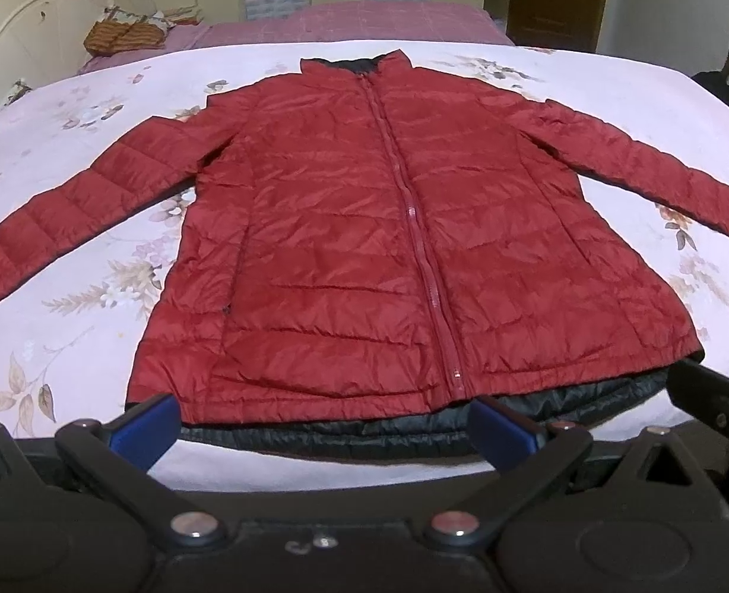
- What's the depth of the jacket near (384,258) in this frame (mm)?
- Somewhere near 367 mm.
- From this vantage point, how far off is the bed near (40,359) (mm)?
- Looks like 308 mm.
- Tell me which of point (219,72) and point (497,455) is more distant from the lens.
- Point (219,72), by depth.
- Report the depth value at point (129,32). In mm, please.
- I'd say 1535 mm.
- What's nearer the camera in this picture, point (397,423) or point (491,266)?
- Point (397,423) is closest.
- From the camera's viewpoint, is point (172,157) closer in than point (687,467)? (yes/no)
- no
- how far is it the jacket near (384,258) to point (687,467)
In mm, please.
- Close to 309 mm.
